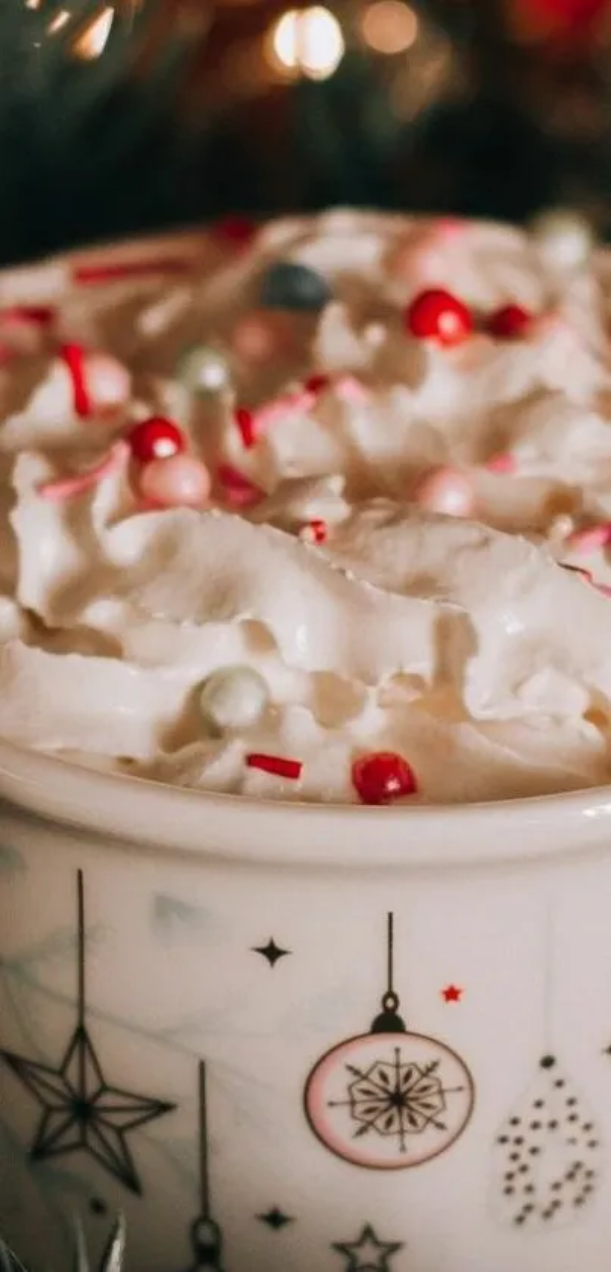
- Distance between the pink sprinkle at [129, 270] and pixel [408, 264] please
A. 69 millimetres
B. 39 millimetres
- B.
- From pixel [376, 857], how far is pixel [551, 617]?
A. 68 millimetres
B. 35 millimetres
- B.
- How far is the pink sprinkle at [129, 270] from me, looking through this camera?
A. 467 millimetres
B. 334 millimetres
- B.
- Depth to pixel [376, 857], please.
A. 22 millimetres
B. 106 millimetres
C. 49 millimetres
D. 229 millimetres
- D.
- What's the camera depth reading for pixel [405, 666]?
A. 354 millimetres
B. 175 millimetres
C. 123 millimetres
D. 249 millimetres
- D.
- Tell me the distance from the viewpoint to pixel [408, 264].
A. 318 millimetres
B. 131 millimetres
C. 84 millimetres
D. 204 millimetres
- A.
- distance from camera to pixel [551, 617]?
A. 134 millimetres
B. 469 millimetres
C. 251 millimetres
D. 72 millimetres
- C.
